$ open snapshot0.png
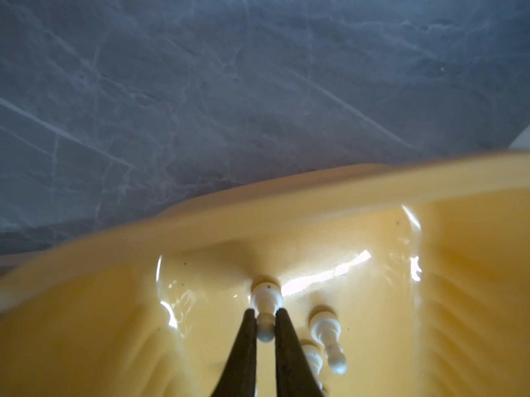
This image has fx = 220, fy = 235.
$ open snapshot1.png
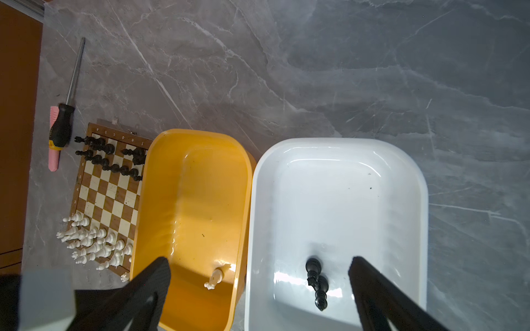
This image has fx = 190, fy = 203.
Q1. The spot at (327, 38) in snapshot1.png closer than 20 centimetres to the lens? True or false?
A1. false

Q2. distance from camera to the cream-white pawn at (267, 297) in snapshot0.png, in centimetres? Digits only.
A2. 10.4

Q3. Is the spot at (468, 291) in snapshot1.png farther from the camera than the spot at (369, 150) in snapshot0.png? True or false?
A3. true

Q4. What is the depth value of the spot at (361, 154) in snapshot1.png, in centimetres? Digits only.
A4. 21.1

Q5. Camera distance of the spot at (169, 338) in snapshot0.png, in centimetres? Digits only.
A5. 11.7

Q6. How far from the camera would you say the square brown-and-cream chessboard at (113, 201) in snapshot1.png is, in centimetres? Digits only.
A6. 35.3

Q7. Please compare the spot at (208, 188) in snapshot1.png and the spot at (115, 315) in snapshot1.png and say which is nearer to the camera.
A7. spot at (115, 315) in snapshot1.png

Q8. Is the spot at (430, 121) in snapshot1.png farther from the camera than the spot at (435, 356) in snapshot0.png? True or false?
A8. true

